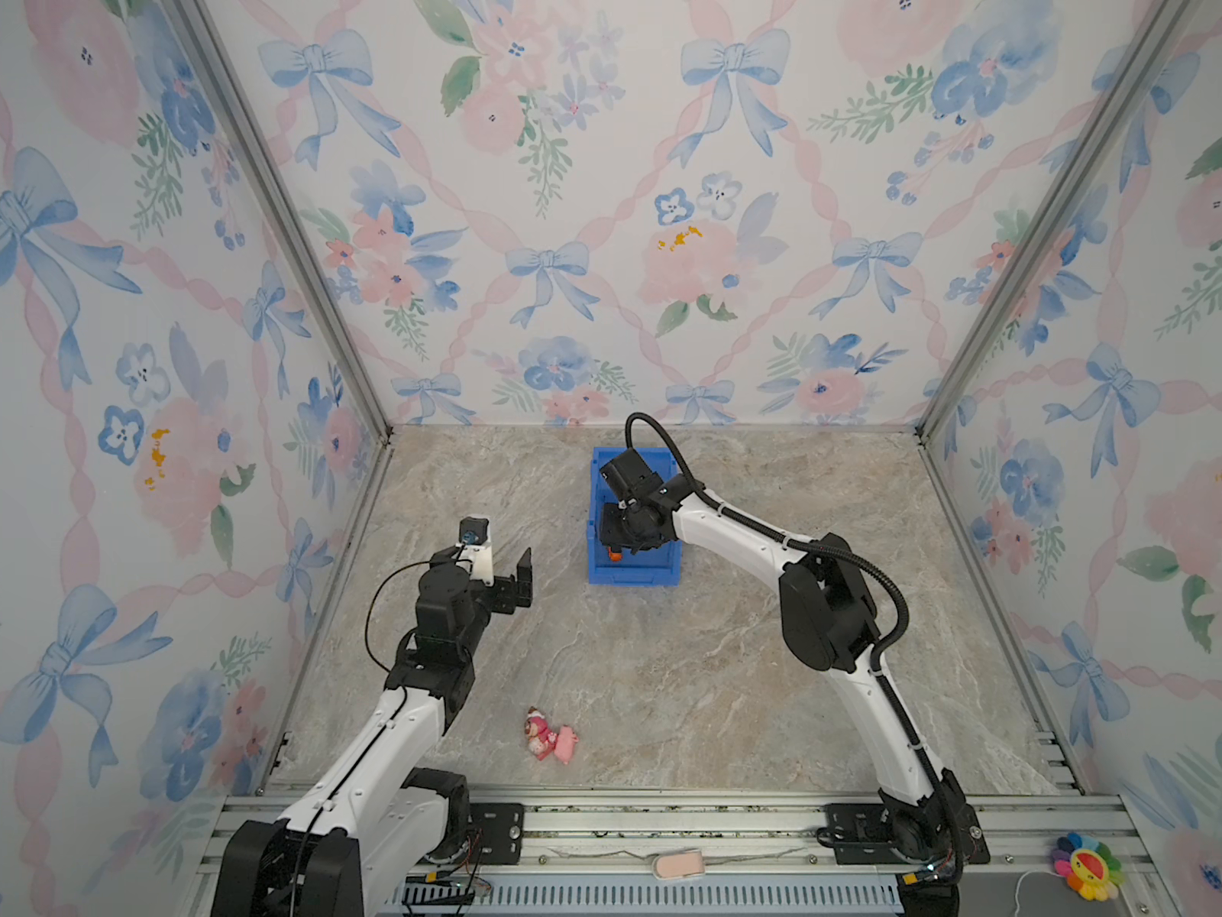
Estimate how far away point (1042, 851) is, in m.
0.76
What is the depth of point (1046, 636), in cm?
91.6
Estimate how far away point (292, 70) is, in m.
0.76
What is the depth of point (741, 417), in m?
1.25
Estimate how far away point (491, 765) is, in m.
0.81
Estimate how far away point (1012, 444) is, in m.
1.00
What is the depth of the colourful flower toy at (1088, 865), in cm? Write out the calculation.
Edges: (1070, 886), (1107, 844)
True size ≈ 7.2 cm
Size in pixels = √((1107 − 1070)² + (886 − 844)²) = 56 px
Focal length ≈ 570 px
Distance = focal length × true size / size in pixels = 570 × 7.2 / 56 = 73.3 cm
